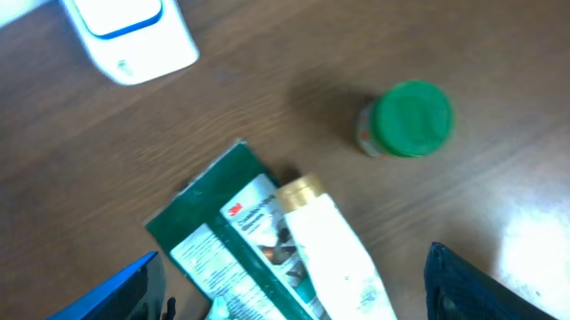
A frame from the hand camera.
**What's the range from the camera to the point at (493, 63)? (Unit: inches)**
Looks like 13.9 inches.

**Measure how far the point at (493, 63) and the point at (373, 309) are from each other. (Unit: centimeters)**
I'd say 30.5 centimeters.

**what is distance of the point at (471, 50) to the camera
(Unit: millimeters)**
354 millimeters from the camera.

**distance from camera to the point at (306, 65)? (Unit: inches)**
About 13.8 inches.

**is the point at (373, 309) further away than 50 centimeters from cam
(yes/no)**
no

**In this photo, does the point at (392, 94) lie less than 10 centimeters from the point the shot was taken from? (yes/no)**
no

